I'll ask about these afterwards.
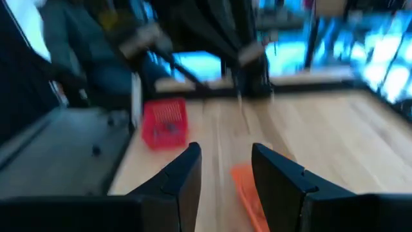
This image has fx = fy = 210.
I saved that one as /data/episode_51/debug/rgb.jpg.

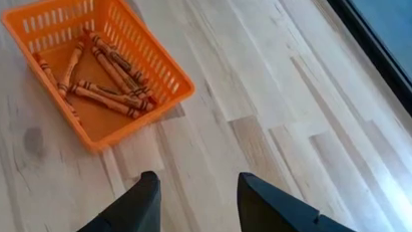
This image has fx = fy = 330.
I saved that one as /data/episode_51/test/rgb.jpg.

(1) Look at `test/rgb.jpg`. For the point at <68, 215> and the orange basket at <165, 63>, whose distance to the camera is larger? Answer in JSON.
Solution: {"result": "orange basket at <165, 63>"}
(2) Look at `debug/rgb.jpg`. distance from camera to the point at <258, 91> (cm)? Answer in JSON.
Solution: {"result_cm": 67}
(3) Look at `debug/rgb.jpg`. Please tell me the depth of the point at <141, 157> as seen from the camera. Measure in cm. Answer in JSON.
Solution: {"result_cm": 50}
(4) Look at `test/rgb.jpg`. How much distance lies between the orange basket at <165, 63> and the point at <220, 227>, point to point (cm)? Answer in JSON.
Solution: {"result_cm": 16}
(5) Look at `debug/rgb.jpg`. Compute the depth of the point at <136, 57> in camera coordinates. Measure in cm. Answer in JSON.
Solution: {"result_cm": 21}
